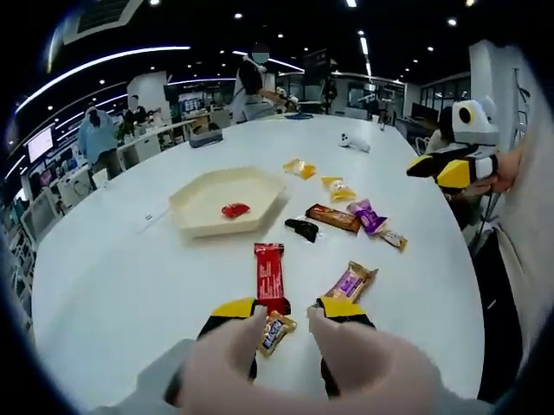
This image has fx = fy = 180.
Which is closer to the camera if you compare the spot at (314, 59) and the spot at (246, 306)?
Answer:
The spot at (246, 306) sits closer.
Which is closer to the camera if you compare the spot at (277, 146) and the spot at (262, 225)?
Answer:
The spot at (262, 225) sits closer.
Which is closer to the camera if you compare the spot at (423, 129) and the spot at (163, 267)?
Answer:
The spot at (163, 267) sits closer.
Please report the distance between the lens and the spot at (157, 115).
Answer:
The camera is 358.4 cm from the spot at (157, 115).
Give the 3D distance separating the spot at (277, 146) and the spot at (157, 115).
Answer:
516.3 cm or so.
